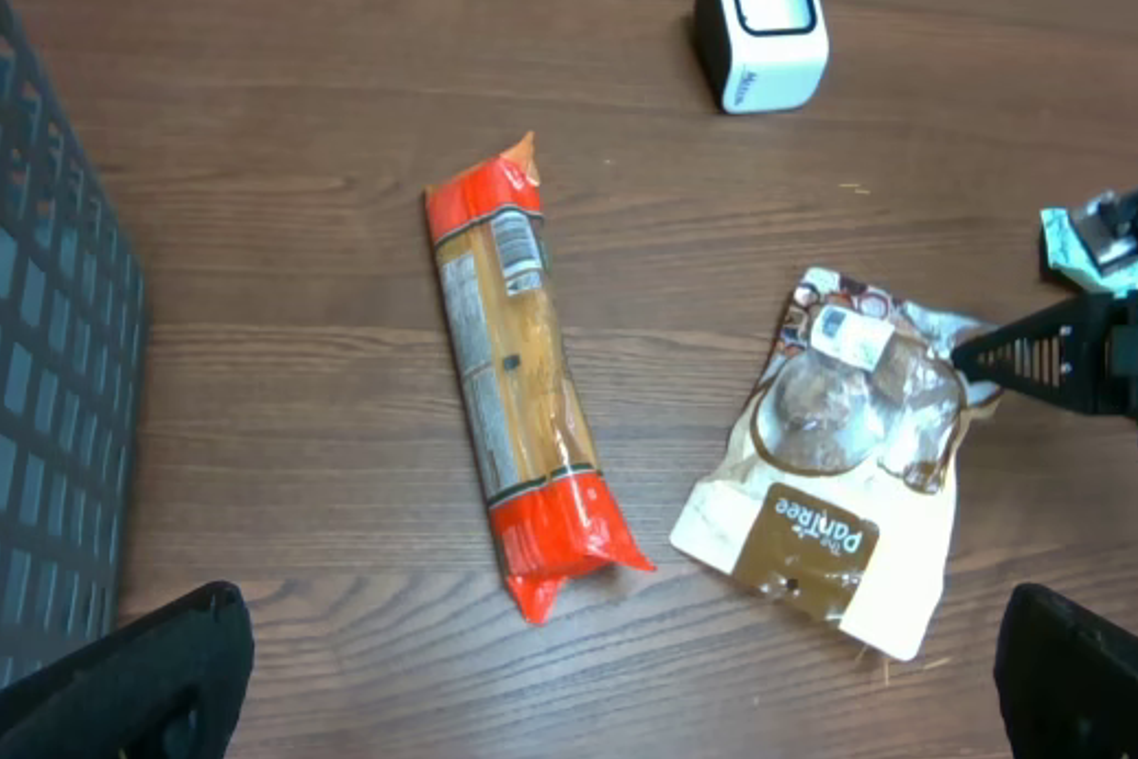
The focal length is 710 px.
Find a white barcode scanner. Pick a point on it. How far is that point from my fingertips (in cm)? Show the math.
Where the fingertips would meet: pixel (605, 622), depth: about 9.5 cm
White barcode scanner: pixel (757, 16), depth: about 56.6 cm
Ahead = object depth - fingertip depth = 56.6 - 9.5 = 47.1 cm
Right of the fingertips: about 11.7 cm
Down from the fingertips: about -31.6 cm
Distance = sqrt(ahead^2 + right^2 + down^2) = sqrt(47.1^2 + 11.7^2 + (-31.6)^2) = 57.9 cm
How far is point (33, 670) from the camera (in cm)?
27.2
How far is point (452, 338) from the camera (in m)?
0.46
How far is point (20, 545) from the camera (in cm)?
26.7
